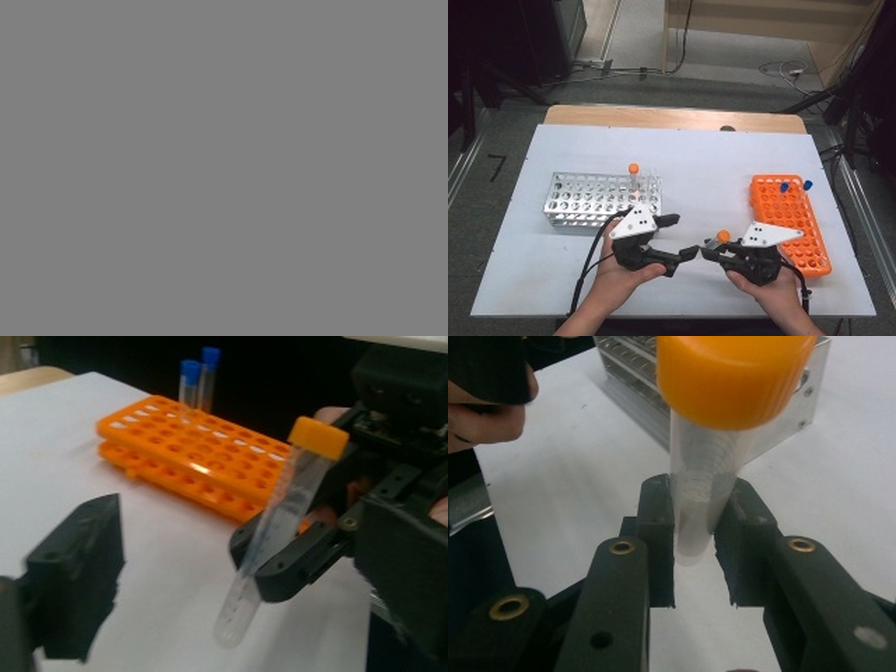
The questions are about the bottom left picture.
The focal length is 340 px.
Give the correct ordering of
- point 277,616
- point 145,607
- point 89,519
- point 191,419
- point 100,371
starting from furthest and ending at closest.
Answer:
point 100,371 → point 191,419 → point 277,616 → point 145,607 → point 89,519

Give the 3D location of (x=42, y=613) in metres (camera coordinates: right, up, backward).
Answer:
(-0.039, -0.024, -0.070)

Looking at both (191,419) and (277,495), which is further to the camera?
(191,419)

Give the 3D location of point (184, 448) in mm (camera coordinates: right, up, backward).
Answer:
(-40, 55, -333)

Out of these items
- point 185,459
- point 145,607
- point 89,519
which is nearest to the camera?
point 89,519

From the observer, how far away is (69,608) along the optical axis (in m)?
0.07

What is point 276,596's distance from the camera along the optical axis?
0.14 meters

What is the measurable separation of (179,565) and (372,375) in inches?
7.54

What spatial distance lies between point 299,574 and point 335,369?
868mm

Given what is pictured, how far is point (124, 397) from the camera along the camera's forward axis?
51.3 cm

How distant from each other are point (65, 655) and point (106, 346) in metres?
1.47

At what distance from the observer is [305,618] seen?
0.873 feet

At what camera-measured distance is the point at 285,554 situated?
5.59 inches

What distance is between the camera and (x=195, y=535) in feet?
1.02

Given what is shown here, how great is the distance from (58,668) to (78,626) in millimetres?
153

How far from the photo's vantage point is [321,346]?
0.89m

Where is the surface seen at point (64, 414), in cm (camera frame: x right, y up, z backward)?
(-20.9, 11.7, -42.9)

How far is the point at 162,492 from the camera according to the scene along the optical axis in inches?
13.78

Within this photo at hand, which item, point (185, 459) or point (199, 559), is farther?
point (185, 459)

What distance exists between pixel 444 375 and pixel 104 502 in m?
0.14

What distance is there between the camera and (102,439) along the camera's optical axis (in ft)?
1.32

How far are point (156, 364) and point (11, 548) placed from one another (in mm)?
1106

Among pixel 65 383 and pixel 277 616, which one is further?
pixel 65 383
